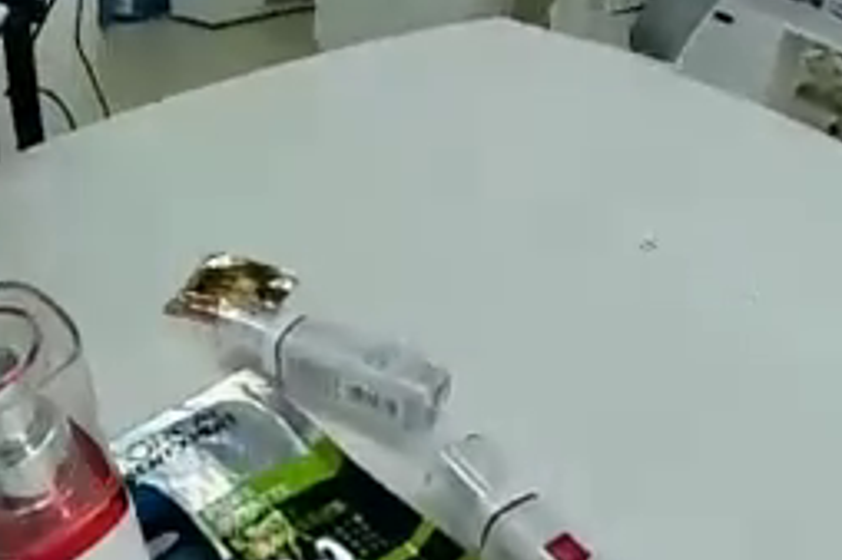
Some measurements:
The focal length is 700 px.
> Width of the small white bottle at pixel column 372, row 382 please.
4.2 cm
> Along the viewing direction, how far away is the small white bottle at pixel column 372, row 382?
32.4 cm
